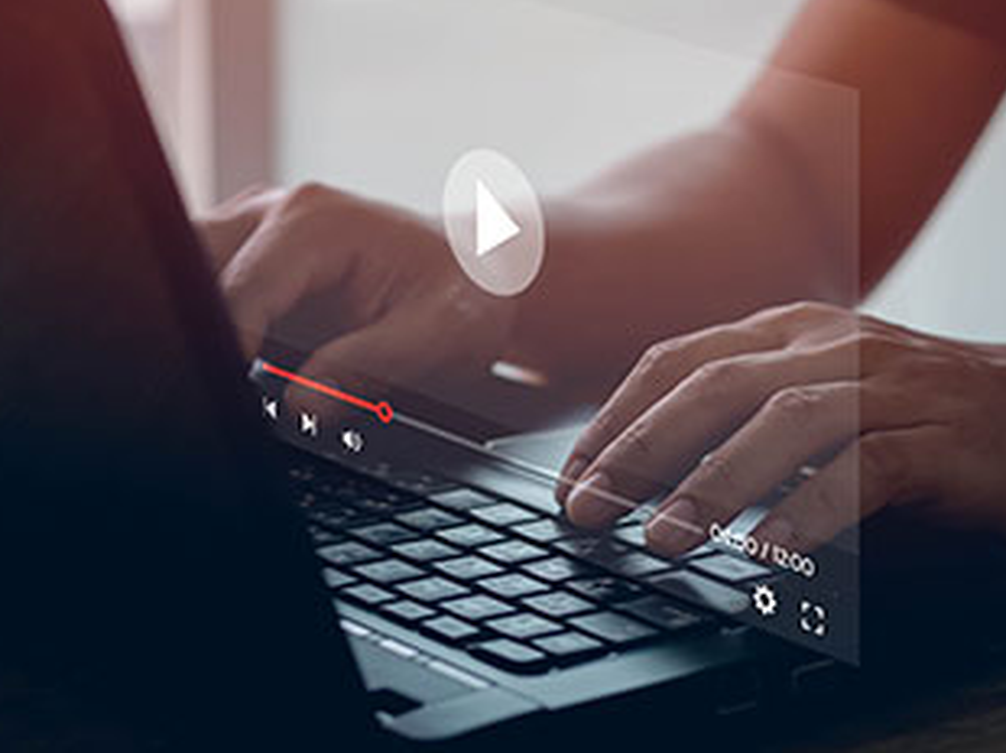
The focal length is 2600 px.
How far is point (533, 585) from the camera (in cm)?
62.4
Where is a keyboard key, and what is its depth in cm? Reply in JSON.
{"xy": [663, 611], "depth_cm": 61.1}
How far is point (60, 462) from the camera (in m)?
0.560
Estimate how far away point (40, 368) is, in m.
0.557
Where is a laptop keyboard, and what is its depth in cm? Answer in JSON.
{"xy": [507, 572], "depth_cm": 63.4}
